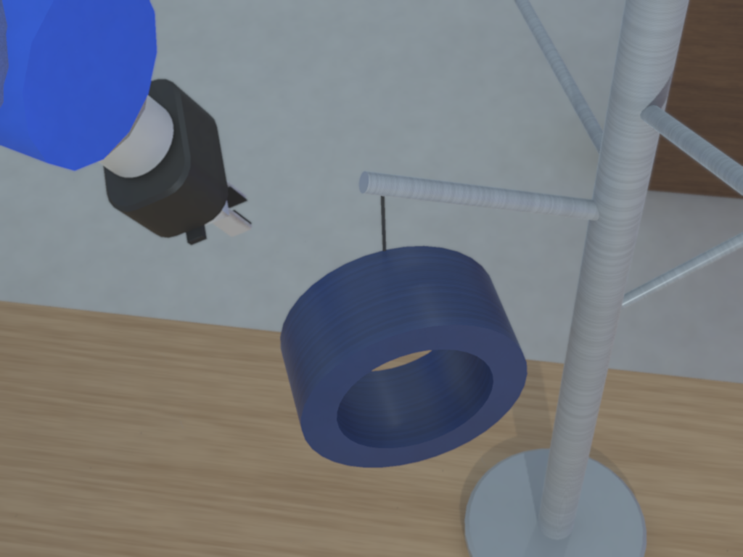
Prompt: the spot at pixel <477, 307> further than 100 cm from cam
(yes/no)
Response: No

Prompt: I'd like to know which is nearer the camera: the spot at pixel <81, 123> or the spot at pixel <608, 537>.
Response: spot at pixel <81, 123>

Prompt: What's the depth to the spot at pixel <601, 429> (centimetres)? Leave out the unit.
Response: 83.6

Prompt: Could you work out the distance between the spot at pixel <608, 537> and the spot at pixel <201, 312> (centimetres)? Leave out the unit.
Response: 141.3

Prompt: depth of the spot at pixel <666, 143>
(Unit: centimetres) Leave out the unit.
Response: 215.0

